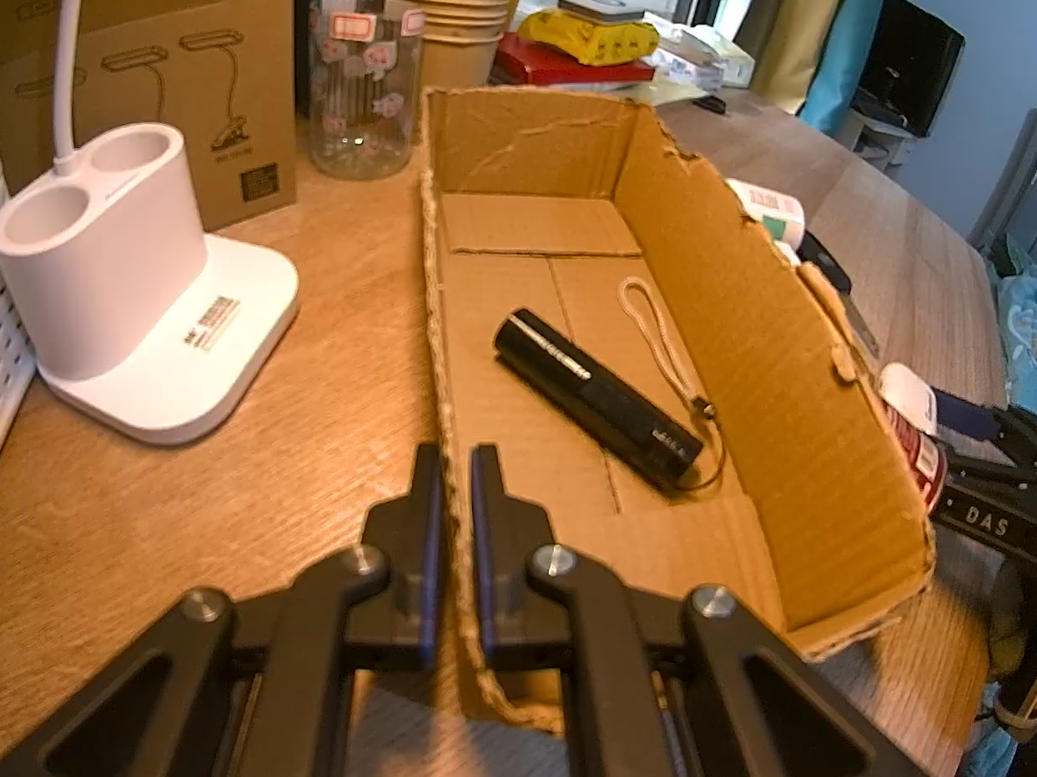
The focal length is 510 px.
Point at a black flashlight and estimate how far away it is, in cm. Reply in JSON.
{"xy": [593, 398], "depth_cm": 17.4}
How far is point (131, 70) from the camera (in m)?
0.16
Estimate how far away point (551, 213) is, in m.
0.27
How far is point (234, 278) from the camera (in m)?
0.20
